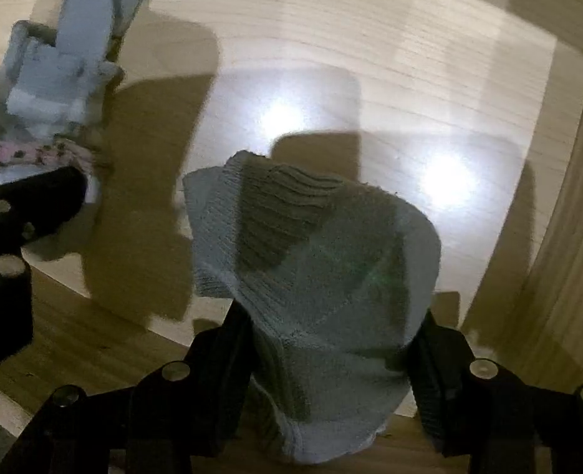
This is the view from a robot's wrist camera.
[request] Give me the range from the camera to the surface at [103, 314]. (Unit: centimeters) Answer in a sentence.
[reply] Looking through the camera, the surface at [103, 314] is about 13.7 centimeters away.
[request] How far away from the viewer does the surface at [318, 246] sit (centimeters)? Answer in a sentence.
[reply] The distance between the lens and the surface at [318, 246] is 8.3 centimeters.
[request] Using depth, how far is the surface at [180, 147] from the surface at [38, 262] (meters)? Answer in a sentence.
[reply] The distance of the surface at [180, 147] from the surface at [38, 262] is about 0.083 meters.
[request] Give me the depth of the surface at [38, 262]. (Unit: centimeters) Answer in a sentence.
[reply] In camera coordinates, the surface at [38, 262] has a depth of 13.4 centimeters.
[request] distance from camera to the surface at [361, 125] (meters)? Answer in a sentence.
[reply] Along the camera's viewing axis, the surface at [361, 125] is 0.107 meters out.
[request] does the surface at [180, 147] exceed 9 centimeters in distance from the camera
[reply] Yes.
